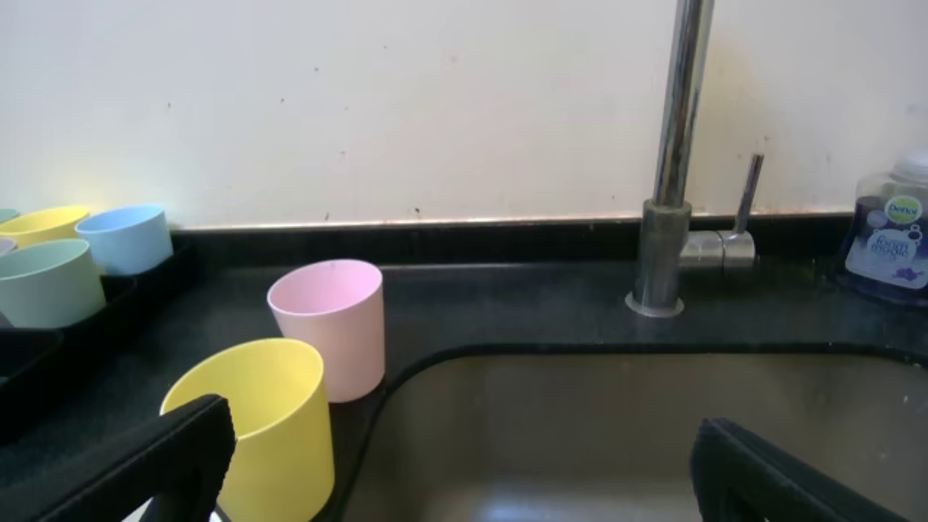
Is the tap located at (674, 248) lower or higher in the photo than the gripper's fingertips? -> Higher
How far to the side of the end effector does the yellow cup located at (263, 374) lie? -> Left by 11.9 centimeters
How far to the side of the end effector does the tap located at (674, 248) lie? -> Right by 15.0 centimeters
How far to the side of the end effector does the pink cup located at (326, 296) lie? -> Left by 11.5 centimeters
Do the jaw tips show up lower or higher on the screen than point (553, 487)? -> Higher
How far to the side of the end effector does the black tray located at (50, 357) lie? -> Left by 31.2 centimeters
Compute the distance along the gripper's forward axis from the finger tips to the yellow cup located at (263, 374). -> 11.0 centimeters
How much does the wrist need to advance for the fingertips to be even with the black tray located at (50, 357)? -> 16.0 centimeters
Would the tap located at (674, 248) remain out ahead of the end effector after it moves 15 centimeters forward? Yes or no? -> Yes
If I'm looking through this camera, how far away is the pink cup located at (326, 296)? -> 35.1 centimeters
